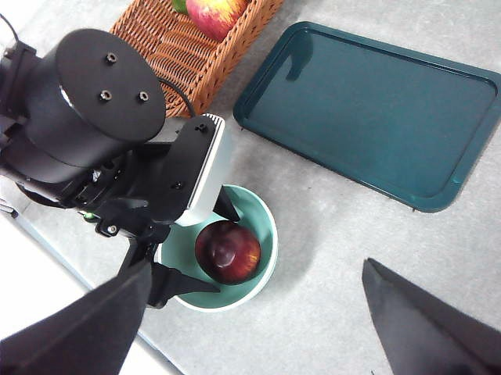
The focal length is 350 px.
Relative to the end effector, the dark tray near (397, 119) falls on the right.
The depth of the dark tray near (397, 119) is 14.7 inches.
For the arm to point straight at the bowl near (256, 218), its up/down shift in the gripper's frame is 3.5 inches down.
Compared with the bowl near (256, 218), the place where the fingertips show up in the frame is lower.
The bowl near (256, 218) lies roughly 9.4 inches from the fingertips.
